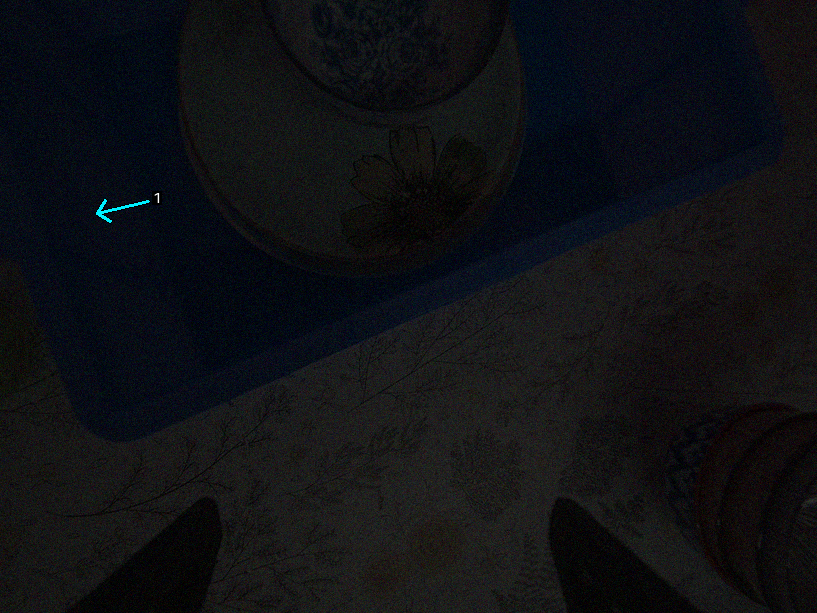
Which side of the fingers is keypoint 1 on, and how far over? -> 14.4 centimeters to the left.
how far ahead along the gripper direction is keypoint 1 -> ~11.9 centimeters.
